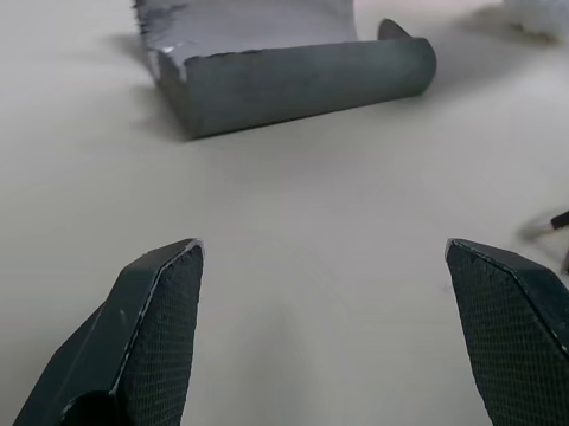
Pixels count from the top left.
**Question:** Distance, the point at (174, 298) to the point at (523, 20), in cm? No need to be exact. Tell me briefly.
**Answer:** As the crow flies, the point at (174, 298) to the point at (523, 20) is 40 centimeters.

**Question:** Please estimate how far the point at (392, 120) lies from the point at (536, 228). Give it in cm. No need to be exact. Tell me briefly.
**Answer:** Measured in 3D, the distance from the point at (392, 120) to the point at (536, 228) is 10 centimeters.

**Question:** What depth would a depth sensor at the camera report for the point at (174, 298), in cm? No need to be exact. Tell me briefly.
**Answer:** The point at (174, 298) is at a depth of 8 centimeters.

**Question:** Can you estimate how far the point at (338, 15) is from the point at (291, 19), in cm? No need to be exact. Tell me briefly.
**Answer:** The distance separating the point at (291, 19) and the point at (338, 15) is roughly 4 centimeters.

